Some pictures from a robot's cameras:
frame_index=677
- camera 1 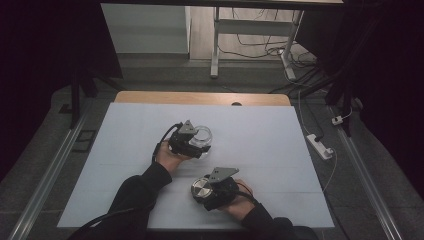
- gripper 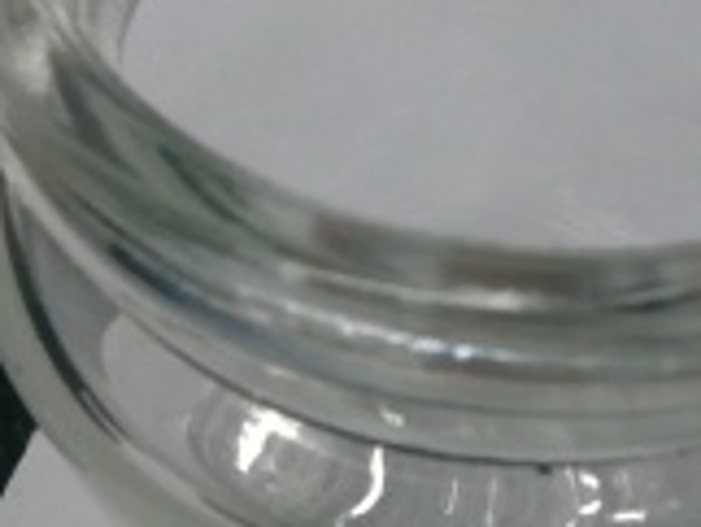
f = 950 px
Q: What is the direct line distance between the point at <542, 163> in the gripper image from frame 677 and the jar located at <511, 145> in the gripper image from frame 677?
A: Looks like 0.7 cm.
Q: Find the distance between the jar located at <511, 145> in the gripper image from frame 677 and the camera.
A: 17.8 cm.
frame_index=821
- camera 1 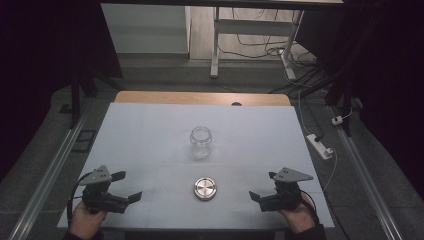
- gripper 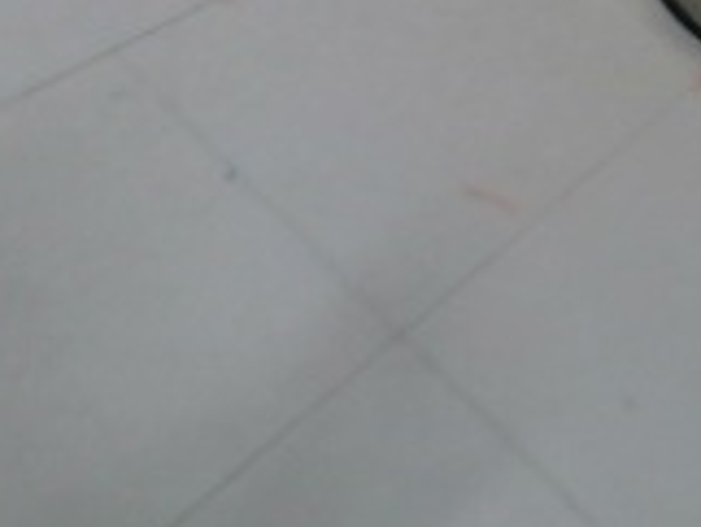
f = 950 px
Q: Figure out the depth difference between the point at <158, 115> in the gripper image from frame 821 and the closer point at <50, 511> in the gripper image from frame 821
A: About 4.9 cm.
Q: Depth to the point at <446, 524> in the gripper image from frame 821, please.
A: That's 16.8 cm.
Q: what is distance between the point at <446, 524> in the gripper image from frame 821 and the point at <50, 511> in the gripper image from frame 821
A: They're about 6.7 cm apart.
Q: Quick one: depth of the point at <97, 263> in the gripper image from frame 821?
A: 18.4 cm or so.
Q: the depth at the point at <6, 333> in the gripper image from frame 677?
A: The camera is 8.4 cm from the point at <6, 333> in the gripper image from frame 677.
